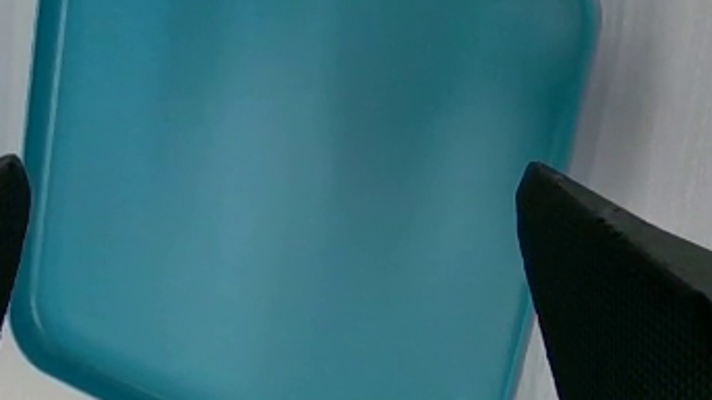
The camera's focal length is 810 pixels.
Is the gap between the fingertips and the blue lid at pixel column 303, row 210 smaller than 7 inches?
yes
